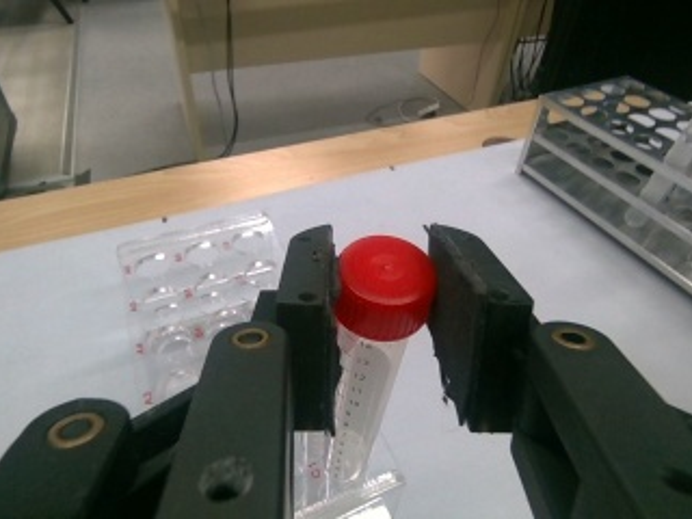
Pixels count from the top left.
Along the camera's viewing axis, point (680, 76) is 113.5 centimeters out.
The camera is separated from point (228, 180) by 43.6 centimeters.
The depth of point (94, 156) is 166.6 centimeters.
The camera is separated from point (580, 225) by 37.4 centimeters.
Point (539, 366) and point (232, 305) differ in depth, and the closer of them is point (539, 366).
